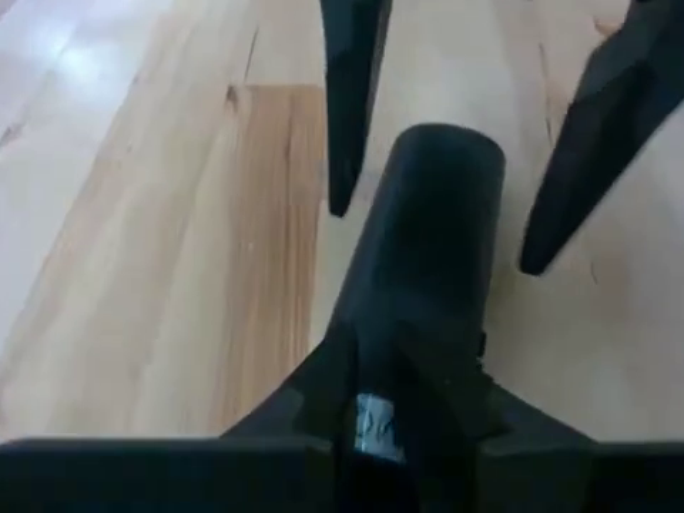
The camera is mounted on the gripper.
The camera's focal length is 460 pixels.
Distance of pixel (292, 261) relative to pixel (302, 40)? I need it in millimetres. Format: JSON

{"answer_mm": 137}

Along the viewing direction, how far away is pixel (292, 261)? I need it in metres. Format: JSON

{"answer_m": 0.154}

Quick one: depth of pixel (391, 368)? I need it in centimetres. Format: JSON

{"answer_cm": 9.6}

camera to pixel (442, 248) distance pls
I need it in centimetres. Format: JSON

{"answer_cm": 12.1}

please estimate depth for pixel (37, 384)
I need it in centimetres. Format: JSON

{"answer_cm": 12.8}

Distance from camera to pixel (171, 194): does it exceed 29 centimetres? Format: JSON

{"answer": false}

